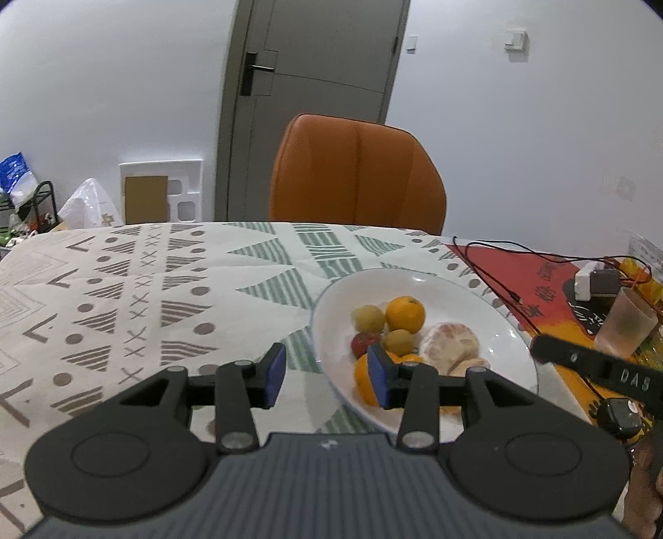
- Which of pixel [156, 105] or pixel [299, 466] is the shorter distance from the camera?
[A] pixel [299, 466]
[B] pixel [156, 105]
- [A] pixel [299, 466]
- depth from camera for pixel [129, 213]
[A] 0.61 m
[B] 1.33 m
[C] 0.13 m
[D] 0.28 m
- [B] 1.33 m
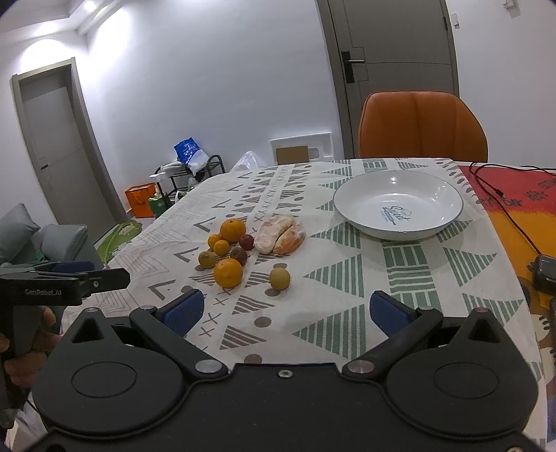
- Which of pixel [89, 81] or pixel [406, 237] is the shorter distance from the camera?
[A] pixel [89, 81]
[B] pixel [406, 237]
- [B] pixel [406, 237]
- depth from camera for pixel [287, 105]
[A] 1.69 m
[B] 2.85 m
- [A] 1.69 m
